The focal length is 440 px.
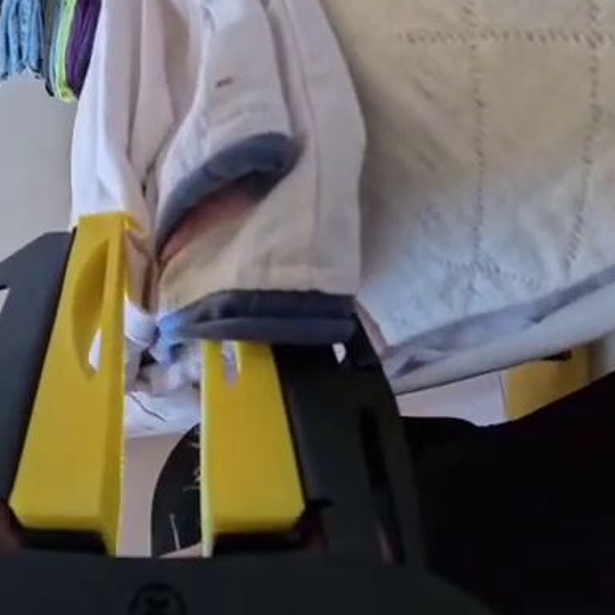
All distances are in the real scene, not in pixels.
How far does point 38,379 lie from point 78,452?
1.6cm

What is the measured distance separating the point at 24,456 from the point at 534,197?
0.379ft

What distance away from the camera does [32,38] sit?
58.7 centimetres

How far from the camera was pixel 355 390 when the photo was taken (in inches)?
3.26

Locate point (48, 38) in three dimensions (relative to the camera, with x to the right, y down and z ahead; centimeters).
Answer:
(-43.2, -48.7, 60.6)

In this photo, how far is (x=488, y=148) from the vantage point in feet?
0.31

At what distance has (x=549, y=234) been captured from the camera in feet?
0.34

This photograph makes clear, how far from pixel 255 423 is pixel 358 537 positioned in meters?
0.03

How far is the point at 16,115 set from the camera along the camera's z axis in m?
1.40

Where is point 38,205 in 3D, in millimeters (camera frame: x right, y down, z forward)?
(-947, -367, 1361)

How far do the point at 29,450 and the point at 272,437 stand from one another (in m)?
0.04

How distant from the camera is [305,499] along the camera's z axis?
0.218 feet

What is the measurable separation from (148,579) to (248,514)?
0.062 ft

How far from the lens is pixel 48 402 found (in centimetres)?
6.4

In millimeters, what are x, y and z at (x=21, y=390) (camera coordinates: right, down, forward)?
(-47, 15, 63)

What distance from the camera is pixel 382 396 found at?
0.276ft

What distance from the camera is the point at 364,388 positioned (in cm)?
8.4
